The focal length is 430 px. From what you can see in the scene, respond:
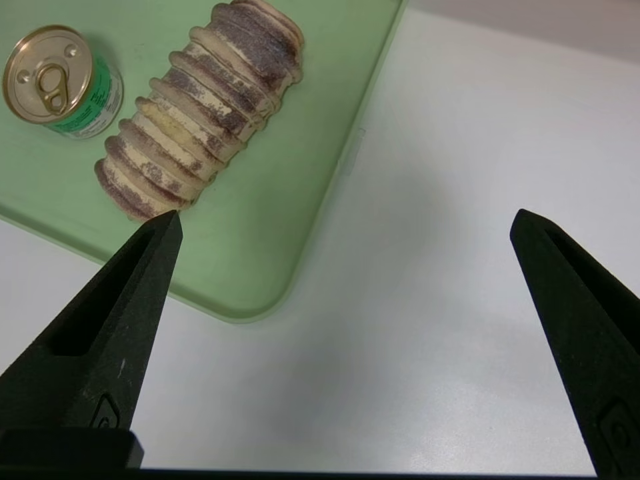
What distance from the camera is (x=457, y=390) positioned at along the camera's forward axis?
242 mm

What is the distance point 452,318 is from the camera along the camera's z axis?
0.813ft

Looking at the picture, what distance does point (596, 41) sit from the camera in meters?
0.26

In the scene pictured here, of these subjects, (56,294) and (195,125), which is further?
(56,294)

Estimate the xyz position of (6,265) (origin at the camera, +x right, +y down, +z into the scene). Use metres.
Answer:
(-0.222, 0.018, 0.297)

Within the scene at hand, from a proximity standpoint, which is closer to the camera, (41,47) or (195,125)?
(195,125)

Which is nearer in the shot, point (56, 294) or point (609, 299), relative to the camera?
point (609, 299)

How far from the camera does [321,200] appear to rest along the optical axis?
0.878 feet

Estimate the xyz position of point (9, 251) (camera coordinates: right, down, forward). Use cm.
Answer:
(-22.1, 0.8, 29.9)

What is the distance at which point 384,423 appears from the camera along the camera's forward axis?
0.805 ft

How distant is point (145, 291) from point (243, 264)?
178 mm

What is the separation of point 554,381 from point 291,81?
23.0cm

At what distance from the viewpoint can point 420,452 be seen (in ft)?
0.79

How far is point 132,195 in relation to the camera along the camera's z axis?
24.8 centimetres

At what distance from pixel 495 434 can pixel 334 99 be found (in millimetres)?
217

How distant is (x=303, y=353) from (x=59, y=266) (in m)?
0.18

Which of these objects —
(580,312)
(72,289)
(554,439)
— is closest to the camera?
(580,312)

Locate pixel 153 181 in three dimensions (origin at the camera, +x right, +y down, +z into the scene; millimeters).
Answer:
(-96, -34, 246)

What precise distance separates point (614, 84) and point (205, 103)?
235mm

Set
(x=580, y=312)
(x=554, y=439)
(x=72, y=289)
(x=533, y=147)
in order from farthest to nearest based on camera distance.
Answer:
(x=72, y=289), (x=533, y=147), (x=554, y=439), (x=580, y=312)

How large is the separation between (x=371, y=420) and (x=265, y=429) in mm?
63

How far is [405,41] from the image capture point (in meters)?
0.28

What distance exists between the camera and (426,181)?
0.856 feet
